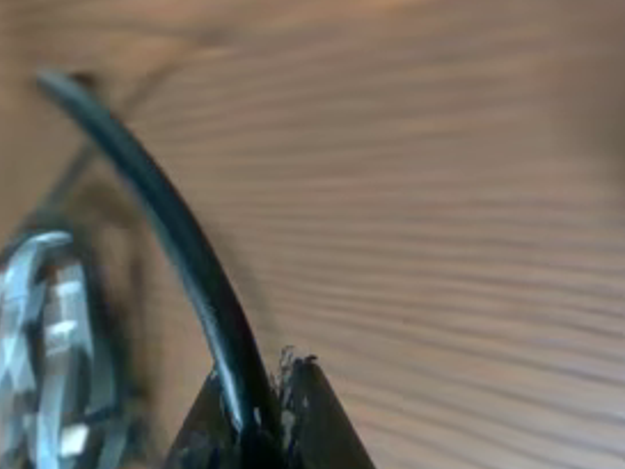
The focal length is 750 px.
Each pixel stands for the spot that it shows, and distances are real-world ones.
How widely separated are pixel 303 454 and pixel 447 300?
0.303 feet

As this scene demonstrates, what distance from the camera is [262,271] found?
211 mm

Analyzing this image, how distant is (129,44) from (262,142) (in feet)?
0.327

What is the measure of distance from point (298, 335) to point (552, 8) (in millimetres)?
102

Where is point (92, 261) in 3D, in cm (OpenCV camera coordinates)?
(-9.0, 1.1, 29.9)

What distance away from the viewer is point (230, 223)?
223mm

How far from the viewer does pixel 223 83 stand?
0.227m

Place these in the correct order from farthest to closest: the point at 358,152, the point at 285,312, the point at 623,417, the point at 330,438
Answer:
the point at 285,312 > the point at 358,152 > the point at 623,417 > the point at 330,438

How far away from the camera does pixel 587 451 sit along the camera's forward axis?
0.453ft

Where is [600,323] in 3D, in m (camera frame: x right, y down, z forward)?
(0.050, 0.015, 0.136)

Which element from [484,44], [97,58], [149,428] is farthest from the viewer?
[97,58]

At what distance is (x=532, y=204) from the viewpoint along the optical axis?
0.146m

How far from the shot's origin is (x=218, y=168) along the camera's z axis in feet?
0.749

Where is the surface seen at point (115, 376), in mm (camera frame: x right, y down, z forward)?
(-74, 53, 279)

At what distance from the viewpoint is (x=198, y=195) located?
23.8 centimetres

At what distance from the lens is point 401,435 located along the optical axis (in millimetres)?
171

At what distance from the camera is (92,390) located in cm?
28.4

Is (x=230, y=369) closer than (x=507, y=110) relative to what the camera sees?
Yes

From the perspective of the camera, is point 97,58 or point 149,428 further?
point 97,58

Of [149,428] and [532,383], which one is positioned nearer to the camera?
[532,383]

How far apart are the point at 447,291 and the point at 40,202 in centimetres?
24.5

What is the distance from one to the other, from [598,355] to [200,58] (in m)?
0.155

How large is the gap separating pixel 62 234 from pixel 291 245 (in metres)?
0.159
